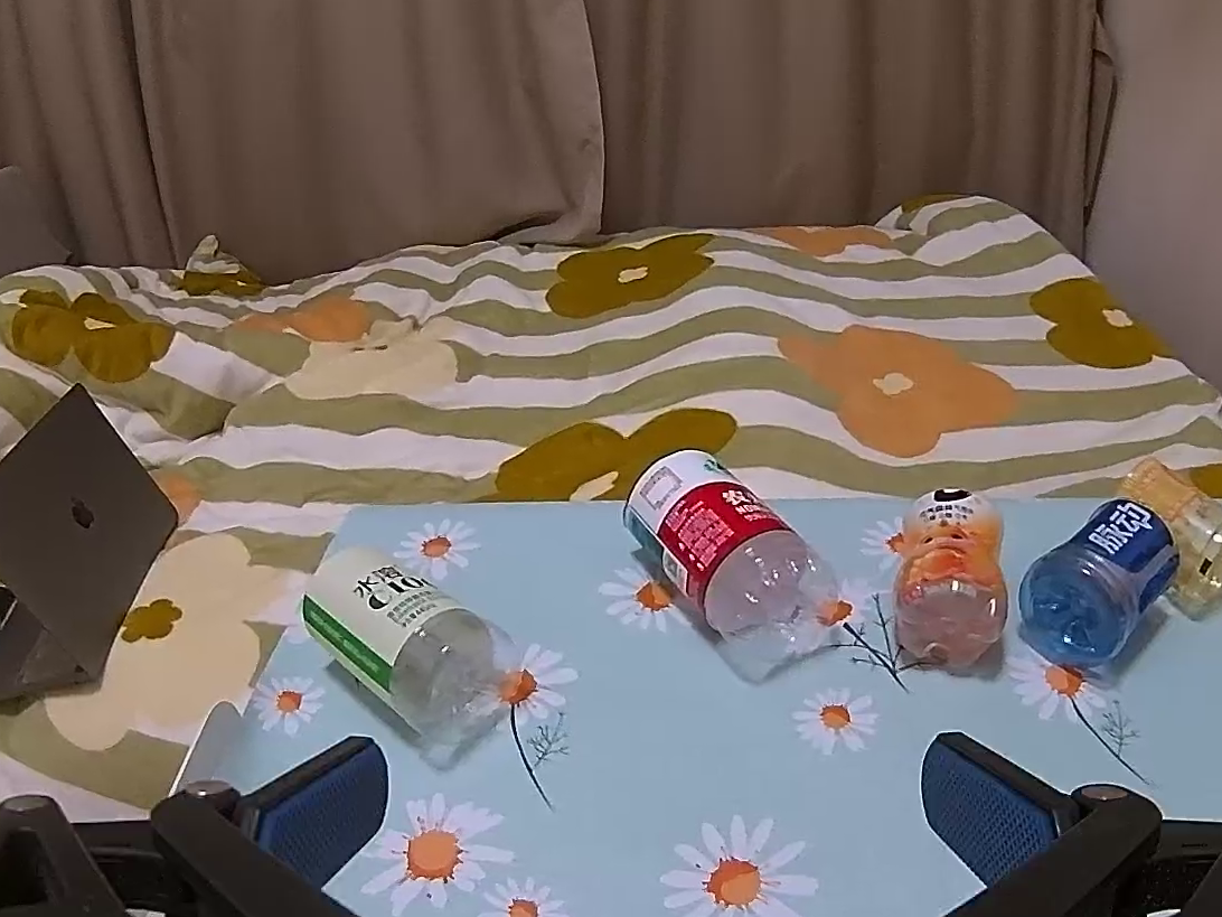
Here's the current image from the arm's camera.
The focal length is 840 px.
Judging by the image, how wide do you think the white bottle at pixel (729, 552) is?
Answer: 6.0 cm.
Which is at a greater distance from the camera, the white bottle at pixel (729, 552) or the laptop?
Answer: The laptop.
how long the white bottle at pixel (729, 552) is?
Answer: 13.0 cm.
